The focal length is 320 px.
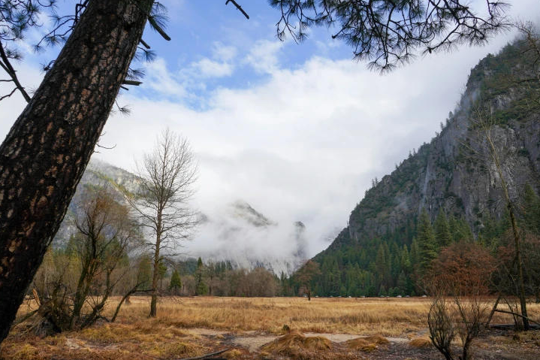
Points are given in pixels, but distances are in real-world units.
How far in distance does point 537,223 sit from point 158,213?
45704mm

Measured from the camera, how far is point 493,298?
14755 millimetres

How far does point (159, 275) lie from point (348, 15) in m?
16.4

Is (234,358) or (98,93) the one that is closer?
(98,93)

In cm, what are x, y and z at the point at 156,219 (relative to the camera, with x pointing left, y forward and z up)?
(618, 1744, -217)

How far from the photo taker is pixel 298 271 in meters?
54.8

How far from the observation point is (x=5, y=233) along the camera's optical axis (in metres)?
1.57

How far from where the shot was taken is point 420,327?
16123 mm

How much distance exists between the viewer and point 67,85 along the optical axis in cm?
200

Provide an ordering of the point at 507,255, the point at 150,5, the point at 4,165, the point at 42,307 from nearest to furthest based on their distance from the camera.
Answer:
1. the point at 4,165
2. the point at 150,5
3. the point at 42,307
4. the point at 507,255

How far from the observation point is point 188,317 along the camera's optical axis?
1676 centimetres

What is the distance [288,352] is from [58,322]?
892 centimetres

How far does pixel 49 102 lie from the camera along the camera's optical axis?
1.93 metres

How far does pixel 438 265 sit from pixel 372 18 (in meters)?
42.5

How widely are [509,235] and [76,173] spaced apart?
15639mm

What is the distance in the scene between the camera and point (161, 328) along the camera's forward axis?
13.8 m

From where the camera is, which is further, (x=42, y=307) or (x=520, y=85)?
(x=42, y=307)

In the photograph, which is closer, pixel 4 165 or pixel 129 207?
pixel 4 165

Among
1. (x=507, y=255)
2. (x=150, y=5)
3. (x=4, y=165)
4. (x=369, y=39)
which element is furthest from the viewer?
(x=507, y=255)

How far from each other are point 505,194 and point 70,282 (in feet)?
68.9

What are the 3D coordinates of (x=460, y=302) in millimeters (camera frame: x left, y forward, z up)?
(-5581, 9494, -3601)

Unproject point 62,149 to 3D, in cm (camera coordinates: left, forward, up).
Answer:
(119, 184, 18)

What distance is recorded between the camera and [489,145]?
1419 cm
